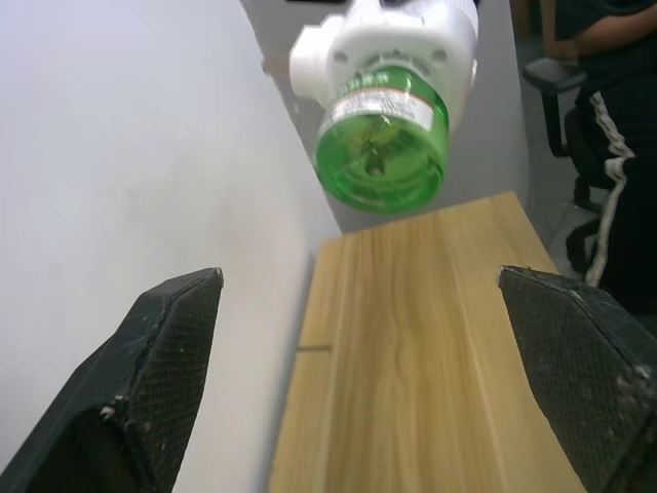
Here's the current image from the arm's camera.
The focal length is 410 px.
Query: Depth reading at the spot at pixel (x=387, y=158)?
Result: 12.8 cm
Query: Depth reading at the spot at pixel (x=347, y=21)?
Result: 14.0 cm
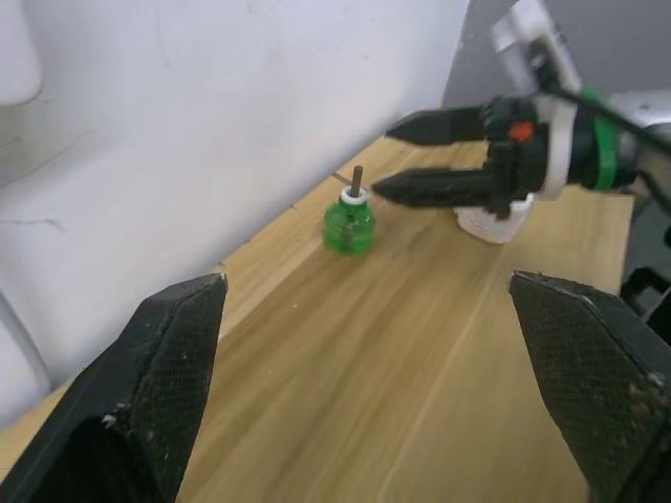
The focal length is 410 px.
Query: Depth reading at the spot at pixel (x=211, y=366)?
Result: 9.1 cm
Query: Depth reading at the spot at pixel (x=640, y=403)?
Result: 6.1 cm
